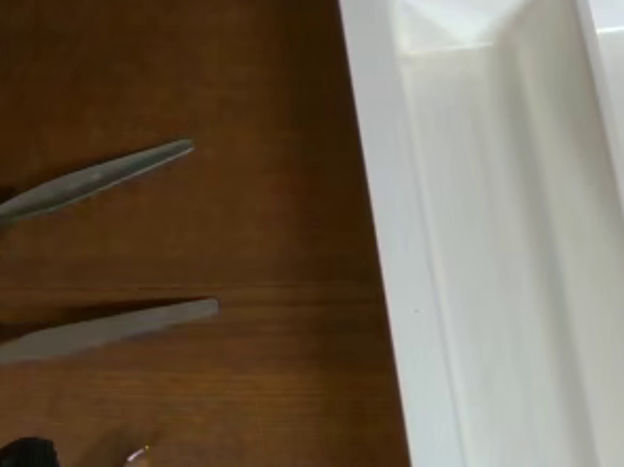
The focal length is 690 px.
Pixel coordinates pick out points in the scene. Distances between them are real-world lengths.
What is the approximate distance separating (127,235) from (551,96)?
7.50 inches

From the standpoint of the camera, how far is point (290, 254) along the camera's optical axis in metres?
0.292

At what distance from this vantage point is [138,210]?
300 millimetres

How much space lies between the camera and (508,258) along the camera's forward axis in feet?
0.936

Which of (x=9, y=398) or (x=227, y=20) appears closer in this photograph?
(x=9, y=398)

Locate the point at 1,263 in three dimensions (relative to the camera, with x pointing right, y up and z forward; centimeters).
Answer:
(-12.7, -1.2, 30.0)

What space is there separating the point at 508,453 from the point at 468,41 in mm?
177

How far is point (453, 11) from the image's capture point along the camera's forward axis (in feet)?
0.921

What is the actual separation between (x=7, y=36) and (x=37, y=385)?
154 mm

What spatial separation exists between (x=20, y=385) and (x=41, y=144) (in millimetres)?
101

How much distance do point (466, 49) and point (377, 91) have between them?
73mm

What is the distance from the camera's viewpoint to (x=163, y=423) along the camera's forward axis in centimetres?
28.2

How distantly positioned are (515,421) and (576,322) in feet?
0.159

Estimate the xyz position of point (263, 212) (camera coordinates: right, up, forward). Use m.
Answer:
(-0.020, 0.009, 0.297)

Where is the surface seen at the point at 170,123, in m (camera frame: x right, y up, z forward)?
(-0.060, 0.048, 0.307)

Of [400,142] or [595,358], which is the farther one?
[595,358]

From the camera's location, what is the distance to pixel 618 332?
0.833 ft

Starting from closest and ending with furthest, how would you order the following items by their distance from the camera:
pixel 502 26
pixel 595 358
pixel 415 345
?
1. pixel 415 345
2. pixel 595 358
3. pixel 502 26

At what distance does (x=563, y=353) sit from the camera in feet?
0.906

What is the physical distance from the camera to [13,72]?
1.038 ft

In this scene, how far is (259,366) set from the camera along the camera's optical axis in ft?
0.932

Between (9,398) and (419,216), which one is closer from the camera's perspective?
(419,216)

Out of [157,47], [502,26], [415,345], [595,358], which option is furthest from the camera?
[157,47]
